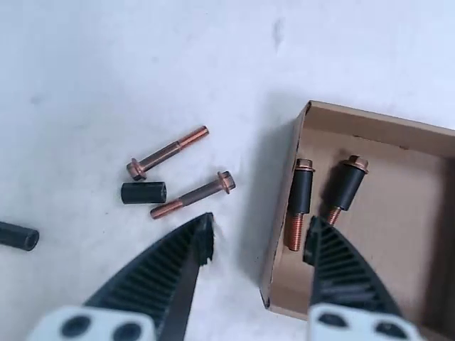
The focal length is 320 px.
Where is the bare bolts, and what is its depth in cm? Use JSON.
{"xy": [169, 152], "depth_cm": 25.9}
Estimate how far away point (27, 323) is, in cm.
26.2
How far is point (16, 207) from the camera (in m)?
0.268
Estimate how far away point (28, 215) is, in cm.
26.7
